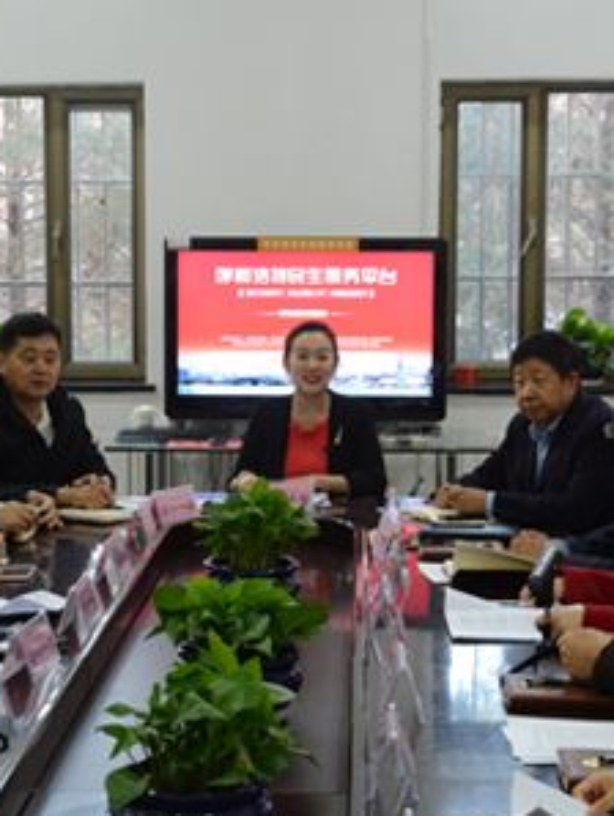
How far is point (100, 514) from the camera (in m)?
4.117
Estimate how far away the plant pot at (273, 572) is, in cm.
306.8
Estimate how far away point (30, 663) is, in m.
2.258
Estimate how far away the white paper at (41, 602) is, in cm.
288.5
